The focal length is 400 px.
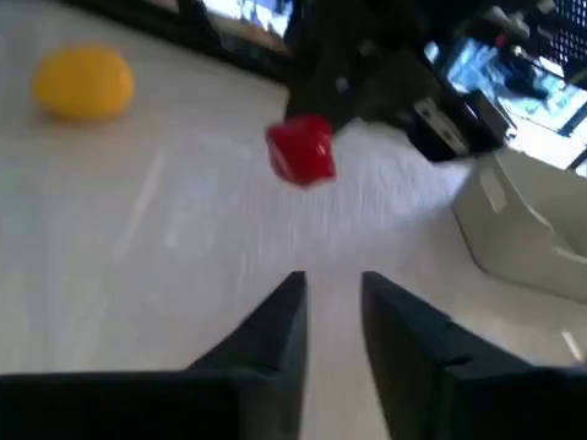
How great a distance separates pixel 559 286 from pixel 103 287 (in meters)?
0.421

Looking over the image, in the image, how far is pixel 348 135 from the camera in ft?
1.653

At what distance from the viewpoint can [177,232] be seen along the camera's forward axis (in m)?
0.294

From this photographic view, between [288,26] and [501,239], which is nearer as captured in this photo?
[501,239]

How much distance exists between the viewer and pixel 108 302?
0.779 ft

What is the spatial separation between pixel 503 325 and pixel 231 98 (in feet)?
1.218

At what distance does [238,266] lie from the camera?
0.291m

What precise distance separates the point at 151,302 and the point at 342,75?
174mm

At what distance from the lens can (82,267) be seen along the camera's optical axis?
0.247 metres

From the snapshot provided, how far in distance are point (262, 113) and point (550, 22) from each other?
203.4 centimetres

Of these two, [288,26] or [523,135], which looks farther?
[523,135]

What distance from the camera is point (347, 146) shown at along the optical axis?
0.484m

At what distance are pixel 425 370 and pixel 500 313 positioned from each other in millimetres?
350

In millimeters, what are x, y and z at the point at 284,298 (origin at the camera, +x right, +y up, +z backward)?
(-2, -17, -85)

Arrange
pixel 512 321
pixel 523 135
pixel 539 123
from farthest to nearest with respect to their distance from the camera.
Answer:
pixel 539 123, pixel 523 135, pixel 512 321

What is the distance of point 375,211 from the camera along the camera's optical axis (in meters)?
0.407

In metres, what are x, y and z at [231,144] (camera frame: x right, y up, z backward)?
(-0.062, 0.076, -0.398)

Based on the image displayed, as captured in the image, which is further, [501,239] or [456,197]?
[456,197]

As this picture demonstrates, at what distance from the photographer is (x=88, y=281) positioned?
0.242 m

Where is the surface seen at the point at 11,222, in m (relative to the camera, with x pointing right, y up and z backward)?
(-0.177, -0.001, -0.252)

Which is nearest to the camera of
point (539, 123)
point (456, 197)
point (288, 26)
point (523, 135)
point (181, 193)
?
point (181, 193)

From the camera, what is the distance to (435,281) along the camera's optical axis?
1.186 feet

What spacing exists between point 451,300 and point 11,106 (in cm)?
40.5
